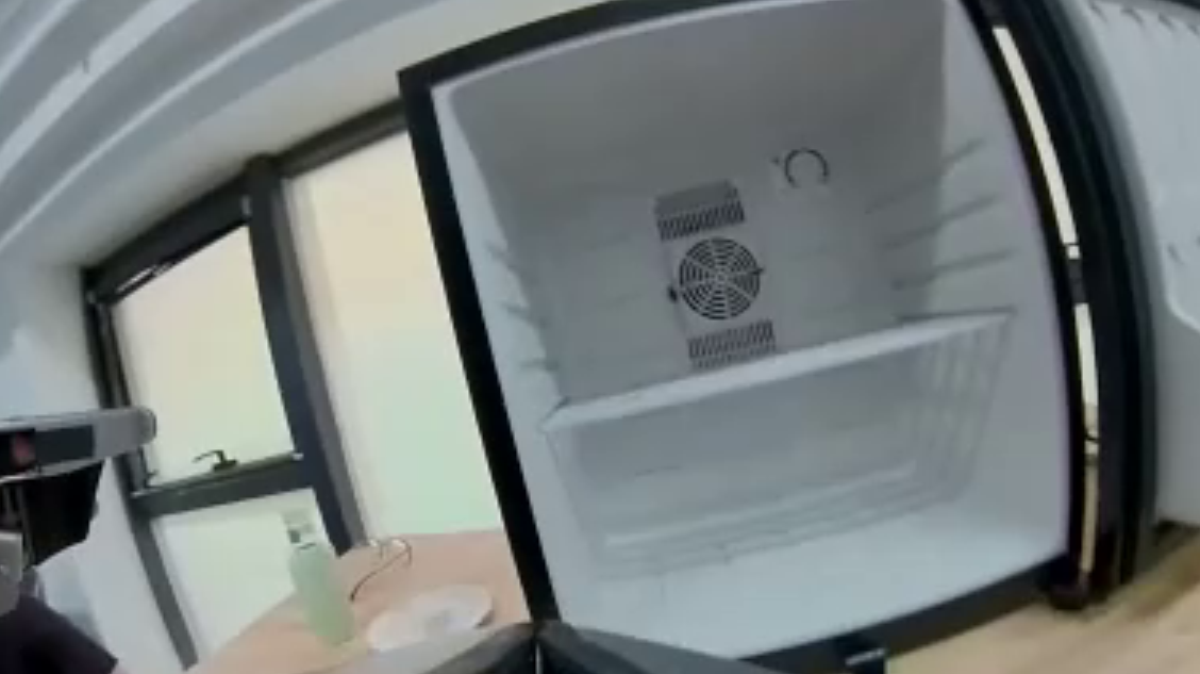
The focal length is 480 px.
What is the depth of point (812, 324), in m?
0.451
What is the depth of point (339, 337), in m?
1.259
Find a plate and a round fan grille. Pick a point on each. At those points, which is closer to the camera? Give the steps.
Plate: at (451, 611), depth ≈ 53.1 cm
Round fan grille: at (719, 276), depth ≈ 46.0 cm
Depths: 46.0 < 53.1
Closer: round fan grille
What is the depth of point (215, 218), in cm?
122.4
